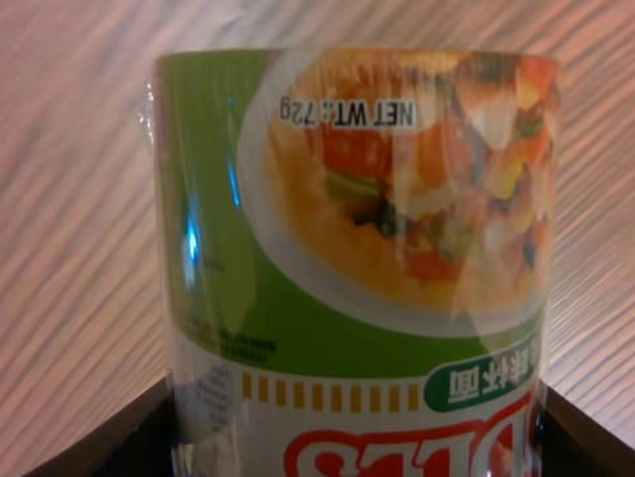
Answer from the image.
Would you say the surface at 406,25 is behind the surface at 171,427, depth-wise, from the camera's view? Yes
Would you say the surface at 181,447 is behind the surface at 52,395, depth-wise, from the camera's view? No
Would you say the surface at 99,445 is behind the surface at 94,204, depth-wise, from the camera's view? No
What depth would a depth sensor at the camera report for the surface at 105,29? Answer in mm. 187 mm
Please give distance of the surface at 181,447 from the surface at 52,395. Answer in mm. 224 mm
